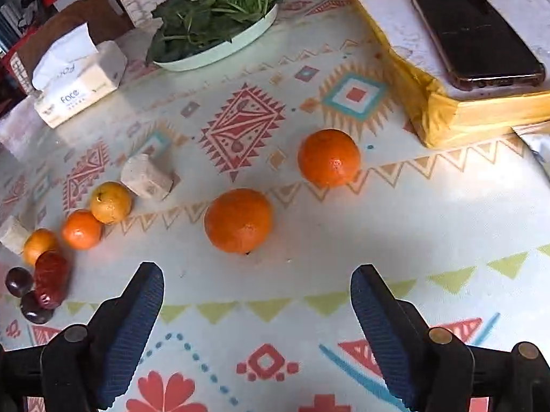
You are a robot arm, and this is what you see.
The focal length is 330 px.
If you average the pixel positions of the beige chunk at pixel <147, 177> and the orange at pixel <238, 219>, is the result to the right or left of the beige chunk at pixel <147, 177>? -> right
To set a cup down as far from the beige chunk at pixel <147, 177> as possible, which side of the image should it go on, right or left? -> right
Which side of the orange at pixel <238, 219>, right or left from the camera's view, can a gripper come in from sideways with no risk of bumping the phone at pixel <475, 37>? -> left
